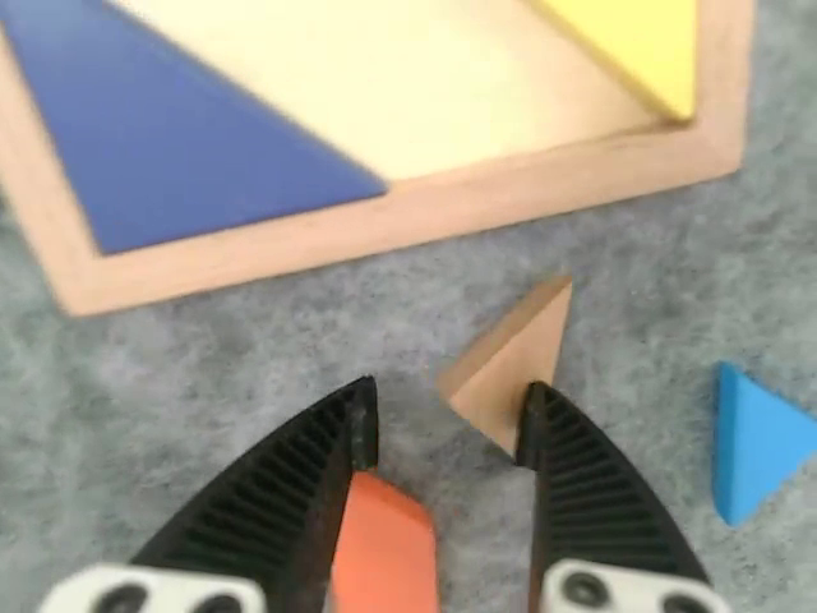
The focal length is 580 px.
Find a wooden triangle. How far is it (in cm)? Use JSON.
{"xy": [511, 364], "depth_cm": 11.9}
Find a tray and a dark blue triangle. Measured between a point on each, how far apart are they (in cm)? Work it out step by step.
Tray: at (384, 224), depth ≈ 10.4 cm
Dark blue triangle: at (167, 128), depth ≈ 9.2 cm
Offset across the image ≈ 3.6 cm
Depth offset = 10.4 - 9.2 = 1.2 cm
Distance = √(offset across the image² + depth offset²) = √(3.6² + 1.2²) = 3.8 cm
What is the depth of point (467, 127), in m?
0.103
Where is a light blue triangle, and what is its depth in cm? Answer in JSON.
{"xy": [760, 441], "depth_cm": 13.7}
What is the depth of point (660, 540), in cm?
8.3
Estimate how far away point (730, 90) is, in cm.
10.0
